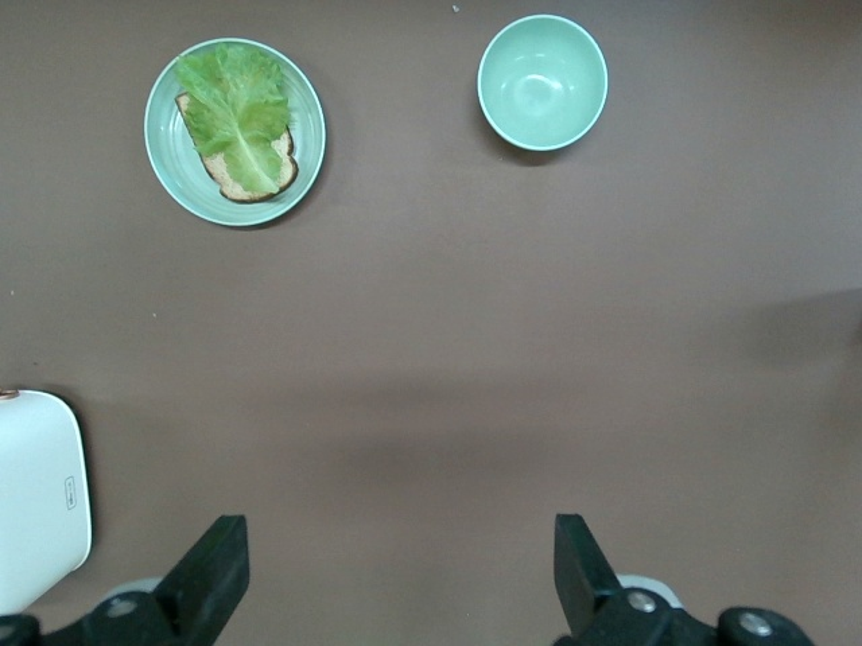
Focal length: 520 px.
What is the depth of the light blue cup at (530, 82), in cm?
54.4
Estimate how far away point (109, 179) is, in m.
0.600
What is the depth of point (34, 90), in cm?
58.8
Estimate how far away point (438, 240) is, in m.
0.609
